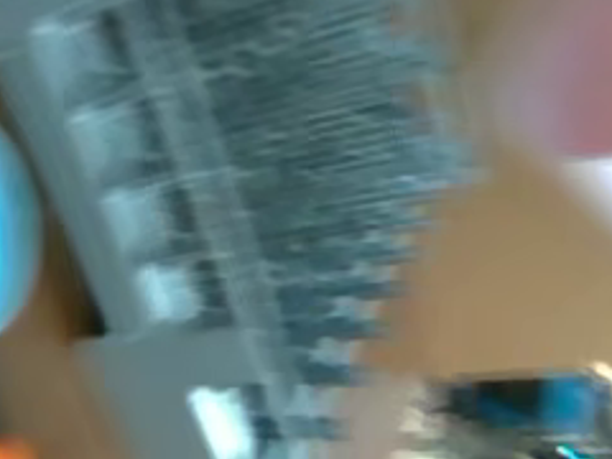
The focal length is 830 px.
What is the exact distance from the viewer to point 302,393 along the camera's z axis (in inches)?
17.57

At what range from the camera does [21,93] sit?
355 mm

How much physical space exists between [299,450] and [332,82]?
38.2cm

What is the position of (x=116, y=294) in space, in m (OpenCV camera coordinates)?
(-0.093, 0.032, 0.392)

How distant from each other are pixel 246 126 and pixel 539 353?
54.4 cm

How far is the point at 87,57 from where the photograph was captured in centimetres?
34.8

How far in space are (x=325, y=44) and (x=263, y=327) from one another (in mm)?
387

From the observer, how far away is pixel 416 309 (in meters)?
1.017

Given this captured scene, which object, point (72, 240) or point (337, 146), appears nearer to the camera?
point (72, 240)

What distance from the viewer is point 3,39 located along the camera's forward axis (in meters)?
0.345

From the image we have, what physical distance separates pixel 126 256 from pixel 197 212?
0.043 m

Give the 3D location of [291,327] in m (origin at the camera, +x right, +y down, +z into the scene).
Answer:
(-0.012, 0.069, 0.587)

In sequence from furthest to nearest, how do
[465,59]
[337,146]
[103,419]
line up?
[465,59]
[337,146]
[103,419]

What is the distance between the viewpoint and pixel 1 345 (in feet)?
1.198

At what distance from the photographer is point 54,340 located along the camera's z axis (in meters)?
0.403

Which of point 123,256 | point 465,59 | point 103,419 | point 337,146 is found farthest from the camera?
point 465,59

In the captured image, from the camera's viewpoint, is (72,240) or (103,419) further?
(103,419)

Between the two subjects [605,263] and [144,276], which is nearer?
[144,276]

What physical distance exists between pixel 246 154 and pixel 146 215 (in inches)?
8.73

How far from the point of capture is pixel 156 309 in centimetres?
39.3

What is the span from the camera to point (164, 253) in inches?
15.07

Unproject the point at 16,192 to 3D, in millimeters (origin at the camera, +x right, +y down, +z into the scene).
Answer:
(-142, -18, 390)

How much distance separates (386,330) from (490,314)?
0.151 metres
